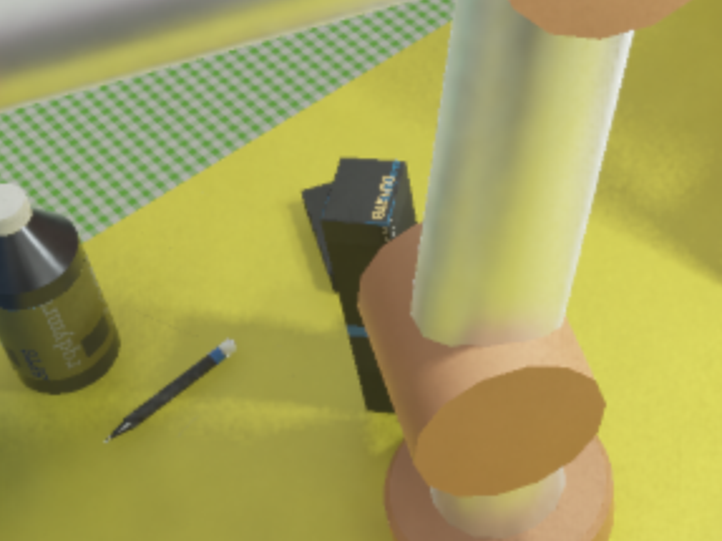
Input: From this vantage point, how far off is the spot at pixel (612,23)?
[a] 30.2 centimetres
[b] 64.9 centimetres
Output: [b]
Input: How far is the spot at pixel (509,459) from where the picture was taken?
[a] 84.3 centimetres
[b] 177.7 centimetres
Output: [a]
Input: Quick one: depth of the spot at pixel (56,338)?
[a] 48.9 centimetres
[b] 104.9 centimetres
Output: [b]
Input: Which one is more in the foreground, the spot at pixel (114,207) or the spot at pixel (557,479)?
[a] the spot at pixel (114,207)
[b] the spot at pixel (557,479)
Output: [b]
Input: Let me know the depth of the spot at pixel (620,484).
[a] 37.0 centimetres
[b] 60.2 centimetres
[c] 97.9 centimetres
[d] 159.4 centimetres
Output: [c]
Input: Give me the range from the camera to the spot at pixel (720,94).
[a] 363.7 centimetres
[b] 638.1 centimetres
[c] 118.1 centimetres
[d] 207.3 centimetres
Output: [c]
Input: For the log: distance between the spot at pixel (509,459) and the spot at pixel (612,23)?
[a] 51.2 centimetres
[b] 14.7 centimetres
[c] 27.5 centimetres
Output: [c]
